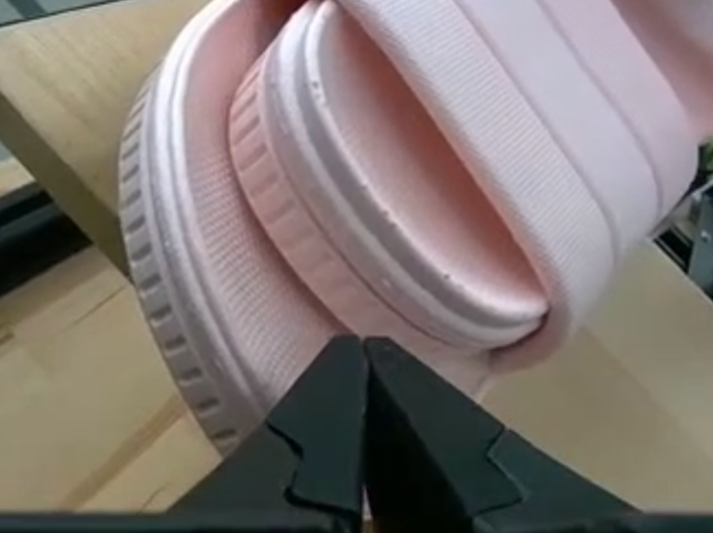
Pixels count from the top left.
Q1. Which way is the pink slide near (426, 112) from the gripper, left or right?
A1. right

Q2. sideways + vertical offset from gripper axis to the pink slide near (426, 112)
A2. right: 0.011 m, up: 0.035 m

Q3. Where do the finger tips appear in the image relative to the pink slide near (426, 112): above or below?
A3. below

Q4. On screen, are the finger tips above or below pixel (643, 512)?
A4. above

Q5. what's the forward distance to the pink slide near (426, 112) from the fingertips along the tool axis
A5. approx. 0.033 m

